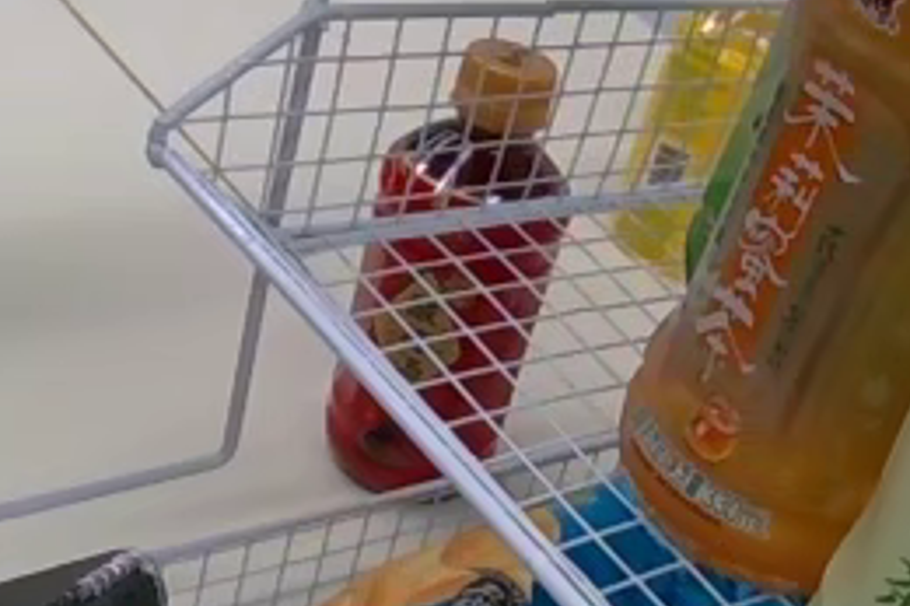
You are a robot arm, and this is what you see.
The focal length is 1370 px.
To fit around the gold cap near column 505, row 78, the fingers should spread 2.9 cm.
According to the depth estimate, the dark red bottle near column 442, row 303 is 39.7 cm from the camera.
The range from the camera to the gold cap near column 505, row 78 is 40.6 cm.
